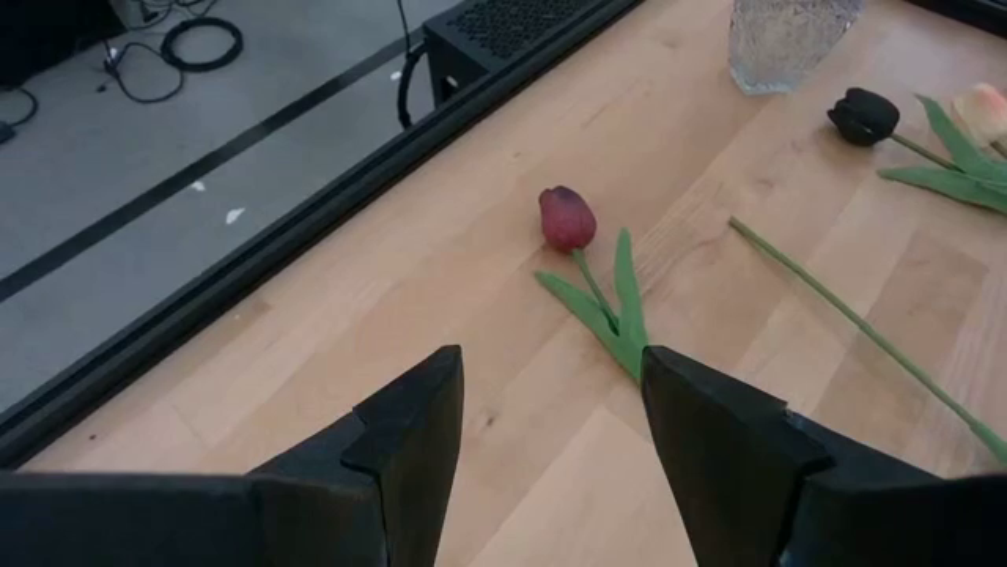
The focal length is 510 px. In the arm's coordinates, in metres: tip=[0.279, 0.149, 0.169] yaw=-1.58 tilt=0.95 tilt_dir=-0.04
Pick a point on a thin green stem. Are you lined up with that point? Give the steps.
Thin green stem: pixel (907, 142)
Spot straight below the gripper: (517, 525)
Offset right in the picture ≈ 0.309 m
Offset up in the picture ≈ 0.272 m
Picture right, in the arm's axes = (cos(yaw), sin(yaw)) = (cos(-1.58), sin(-1.58)) = (-0.009, -1.000)
Picture up, in the arm's axes = (-sin(yaw), cos(yaw)) = (1.000, -0.009)
Move = offset right × picture right + offset up × picture up = 0.309 × (-0.009, -1.000) + 0.272 × (1.000, -0.009) = (0.269, -0.311) m
New position = tip + move = (0.279, 0.149) + (0.269, -0.311) = (0.548, -0.162) m
Length of the move = √(0.269² + (-0.311)²) = 0.411 m
Lined up (within 0.02 m)? 0.411 ≥ 0.02, so no
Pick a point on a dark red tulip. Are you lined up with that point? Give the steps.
Dark red tulip: pixel (568, 218)
Spot straight below the gripper: (517, 525)
Offset right in the picture ≈ 0.032 m
Offset up in the picture ≈ 0.171 m
Picture right, in the arm's axes = (cos(yaw), sin(yaw)) = (cos(-1.58), sin(-1.58)) = (-0.009, -1.000)
Picture up, in the arm's axes = (-sin(yaw), cos(yaw)) = (1.000, -0.009)
Move = offset right × picture right + offset up × picture up = 0.032 × (-0.009, -1.000) + 0.171 × (1.000, -0.009) = (0.171, -0.034) m
New position = tip + move = (0.279, 0.149) + (0.171, -0.034) = (0.450, 0.115) m
Length of the move = √(0.171² + (-0.034)²) = 0.174 m
Lined up (within 0.02 m)? 0.174 ≥ 0.02, so no
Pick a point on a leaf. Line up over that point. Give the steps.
Leaf: pixel (627, 289)
Spot straight below the gripper: (517, 525)
Offset right in the picture ≈ 0.068 m
Offset up in the picture ≈ 0.131 m
Picture right, in the arm's axes = (cos(yaw), sin(yaw)) = (cos(-1.58), sin(-1.58)) = (-0.009, -1.000)
Picture up, in the arm's axes = (-sin(yaw), cos(yaw)) = (1.000, -0.009)
Move = offset right × picture right + offset up × picture up = 0.068 × (-0.009, -1.000) + 0.131 × (1.000, -0.009) = (0.130, -0.069) m
New position = tip + move = (0.279, 0.149) + (0.130, -0.069) = (0.409, 0.080) m
Length of the move = √(0.130² + (-0.069)²) = 0.147 m
Lined up already (within 0.02 m)? 0.147 ≥ 0.02, so no
